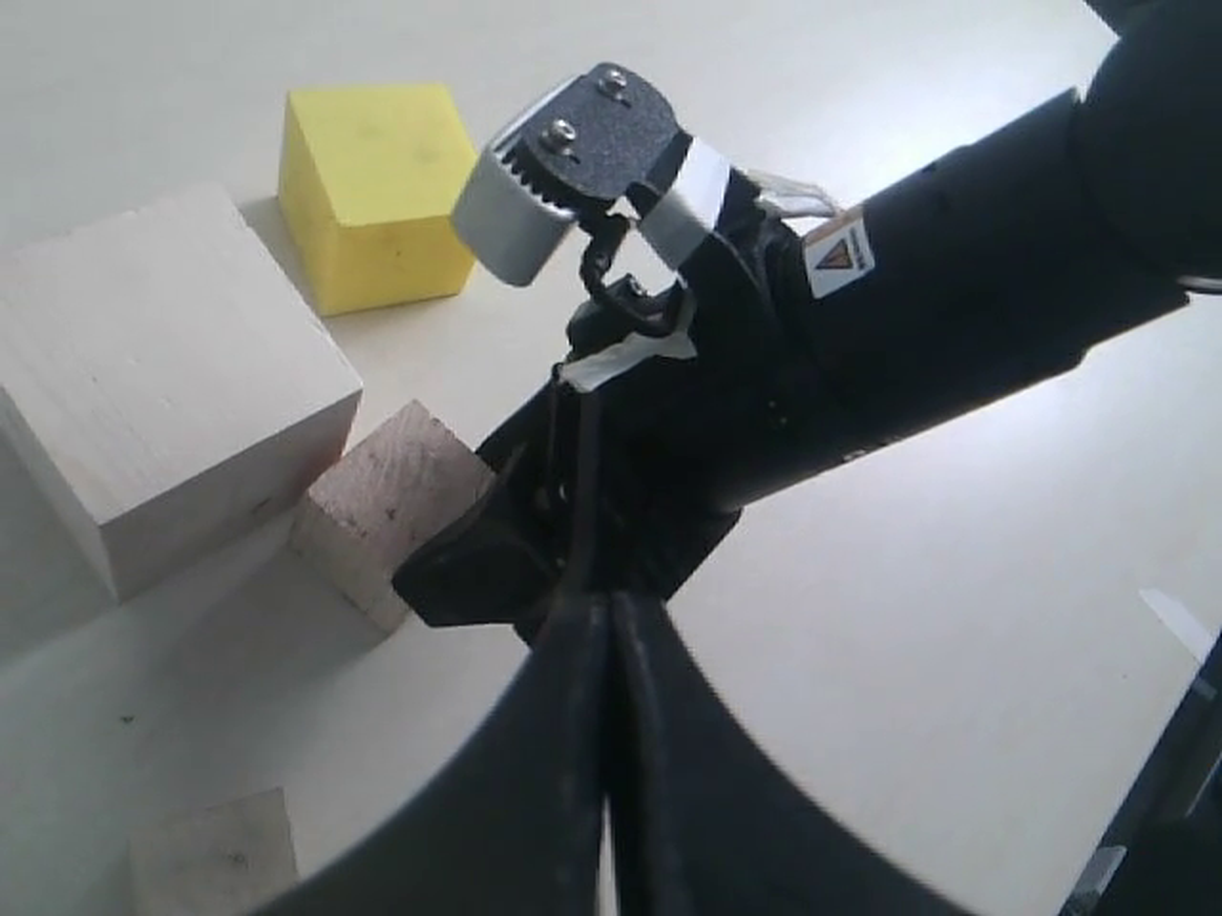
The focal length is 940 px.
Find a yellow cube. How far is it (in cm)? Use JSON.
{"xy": [377, 191], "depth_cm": 33.2}
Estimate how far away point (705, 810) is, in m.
0.07
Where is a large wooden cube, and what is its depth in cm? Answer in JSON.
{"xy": [163, 382], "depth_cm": 25.5}
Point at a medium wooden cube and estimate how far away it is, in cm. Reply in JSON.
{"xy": [384, 504], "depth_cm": 29.3}
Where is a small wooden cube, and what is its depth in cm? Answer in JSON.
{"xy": [212, 848], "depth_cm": 24.9}
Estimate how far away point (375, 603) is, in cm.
31.1
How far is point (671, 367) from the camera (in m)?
0.23
